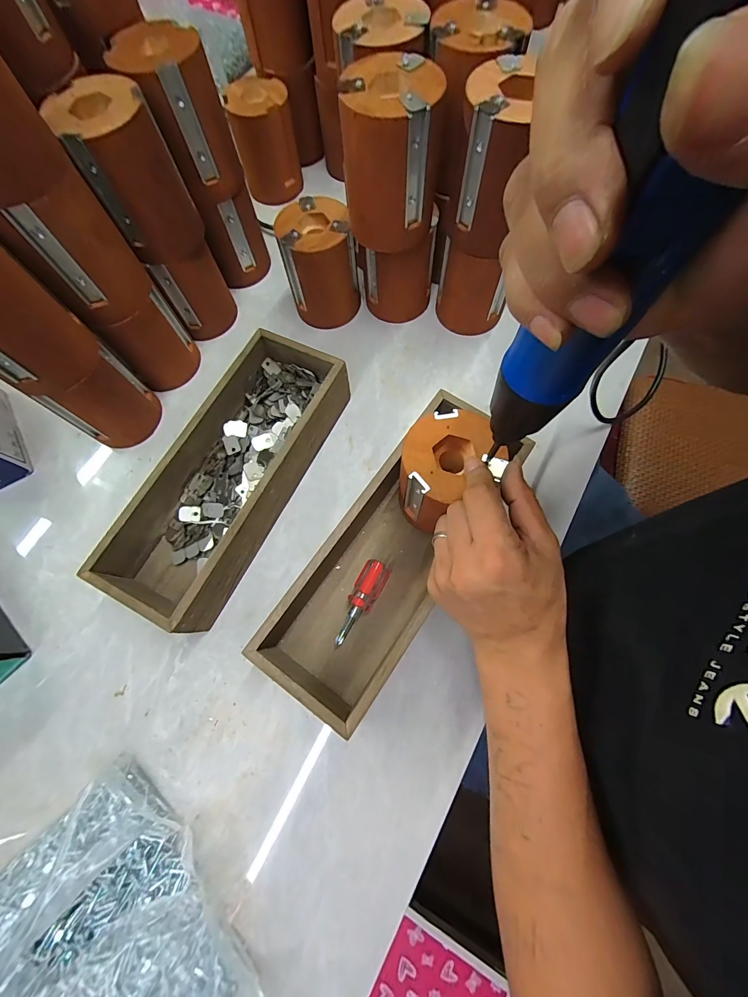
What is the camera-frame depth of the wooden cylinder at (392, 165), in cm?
31.2
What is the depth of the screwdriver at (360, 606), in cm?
33.2
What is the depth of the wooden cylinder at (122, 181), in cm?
32.4
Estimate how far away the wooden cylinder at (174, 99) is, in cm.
34.6
